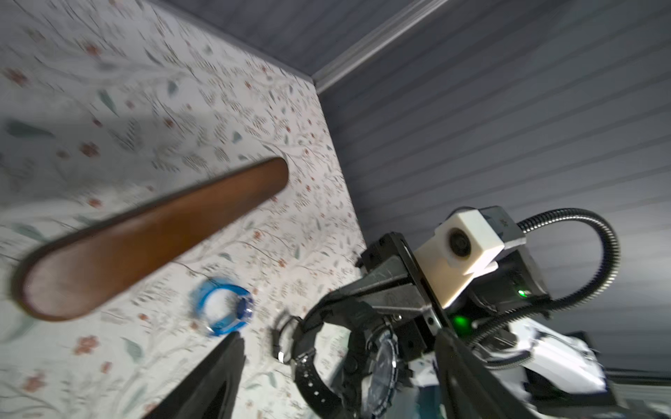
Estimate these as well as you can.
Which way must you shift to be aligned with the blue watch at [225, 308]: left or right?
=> left
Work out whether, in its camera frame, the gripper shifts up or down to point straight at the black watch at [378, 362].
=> down
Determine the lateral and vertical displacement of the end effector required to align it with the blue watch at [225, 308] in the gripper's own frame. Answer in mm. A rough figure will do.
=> left 166 mm / down 198 mm
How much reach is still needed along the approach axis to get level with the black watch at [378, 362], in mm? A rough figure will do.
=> 20 mm
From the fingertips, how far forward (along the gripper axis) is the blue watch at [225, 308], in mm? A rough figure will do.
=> 191 mm
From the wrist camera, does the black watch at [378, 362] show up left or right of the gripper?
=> right
